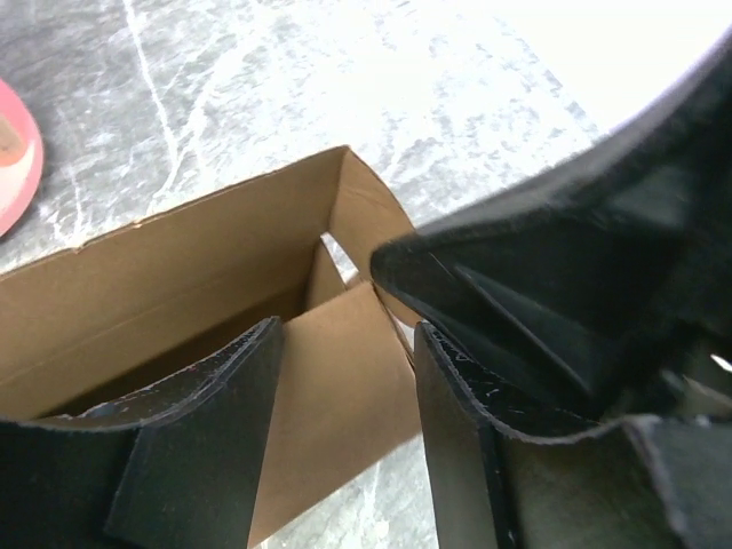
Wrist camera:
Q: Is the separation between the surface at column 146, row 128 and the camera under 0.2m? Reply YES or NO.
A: NO
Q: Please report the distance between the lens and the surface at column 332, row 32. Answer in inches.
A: Somewhere near 17.7in.
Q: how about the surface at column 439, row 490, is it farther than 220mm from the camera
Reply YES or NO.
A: NO
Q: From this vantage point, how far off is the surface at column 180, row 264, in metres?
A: The depth is 0.160m.
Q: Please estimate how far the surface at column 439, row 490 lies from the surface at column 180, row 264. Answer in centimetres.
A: It's about 11.5cm.
